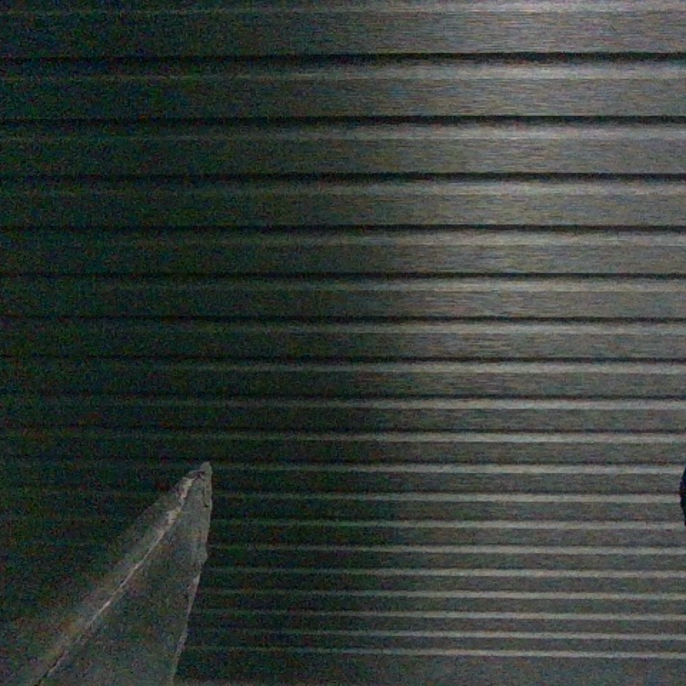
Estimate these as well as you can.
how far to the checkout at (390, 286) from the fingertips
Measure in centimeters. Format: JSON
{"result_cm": 17.6}
